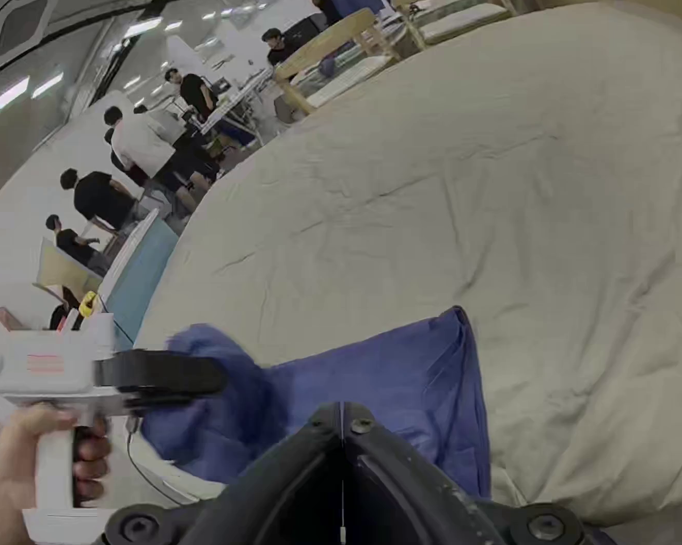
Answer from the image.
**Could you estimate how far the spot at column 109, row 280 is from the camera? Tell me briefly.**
It's about 0.927m away.

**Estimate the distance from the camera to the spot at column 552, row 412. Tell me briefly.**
Looks like 0.165m.

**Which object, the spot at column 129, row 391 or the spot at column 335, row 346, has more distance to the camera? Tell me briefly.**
The more distant is the spot at column 335, row 346.

